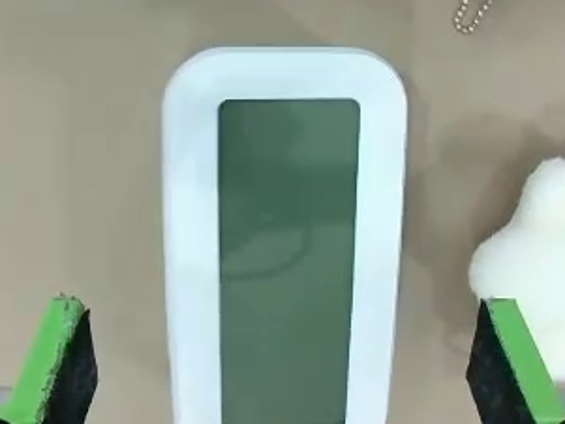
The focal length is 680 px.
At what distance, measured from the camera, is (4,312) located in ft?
0.797

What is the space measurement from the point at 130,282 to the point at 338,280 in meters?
0.083

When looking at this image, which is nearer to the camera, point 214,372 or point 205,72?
point 205,72

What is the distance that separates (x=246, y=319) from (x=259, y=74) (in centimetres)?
7.4

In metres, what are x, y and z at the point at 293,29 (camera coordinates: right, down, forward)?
(0.004, -0.062, 0.224)

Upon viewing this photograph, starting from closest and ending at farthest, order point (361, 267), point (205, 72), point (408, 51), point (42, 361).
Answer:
point (42, 361), point (205, 72), point (361, 267), point (408, 51)

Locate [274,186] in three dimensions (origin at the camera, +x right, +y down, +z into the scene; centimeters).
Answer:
(-0.2, -0.7, 19.3)

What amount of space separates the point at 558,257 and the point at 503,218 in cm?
3.6

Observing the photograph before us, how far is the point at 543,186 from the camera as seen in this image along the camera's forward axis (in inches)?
8.76

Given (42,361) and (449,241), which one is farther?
(449,241)

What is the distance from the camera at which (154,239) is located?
0.241 metres

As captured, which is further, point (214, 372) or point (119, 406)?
point (119, 406)

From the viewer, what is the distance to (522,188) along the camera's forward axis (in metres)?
0.249

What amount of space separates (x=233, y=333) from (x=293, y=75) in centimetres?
7.9

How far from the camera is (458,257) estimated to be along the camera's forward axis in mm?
254

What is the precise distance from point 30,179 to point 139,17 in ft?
0.227

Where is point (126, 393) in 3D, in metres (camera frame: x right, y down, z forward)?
(-0.060, 0.072, 0.257)

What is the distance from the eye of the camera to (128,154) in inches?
9.11

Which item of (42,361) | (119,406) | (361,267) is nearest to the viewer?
(42,361)

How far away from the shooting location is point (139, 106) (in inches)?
8.93

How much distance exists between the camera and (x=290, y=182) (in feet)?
0.634

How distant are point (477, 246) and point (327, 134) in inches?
3.75

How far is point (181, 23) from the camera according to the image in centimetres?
22.0
